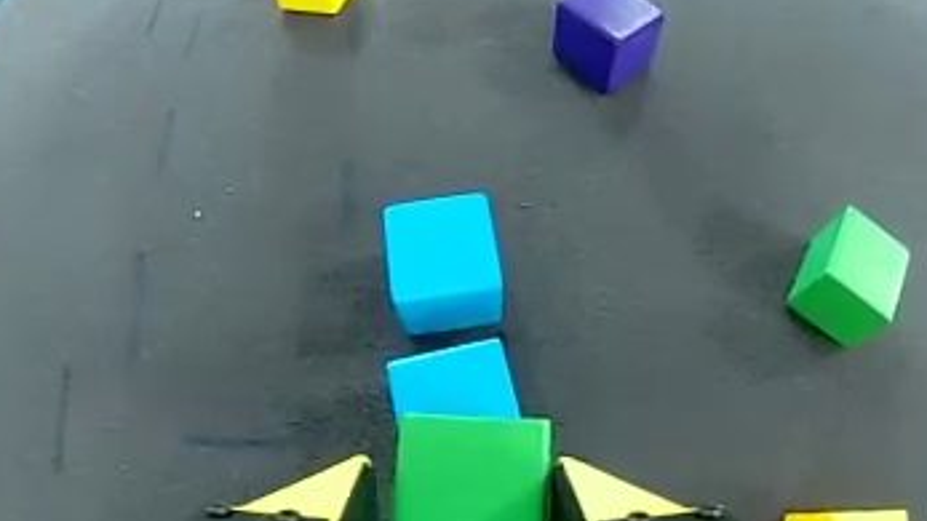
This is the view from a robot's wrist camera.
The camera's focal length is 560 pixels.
Any idea how wide the blue cubes is? Reply in plain English. Roughly 3cm.
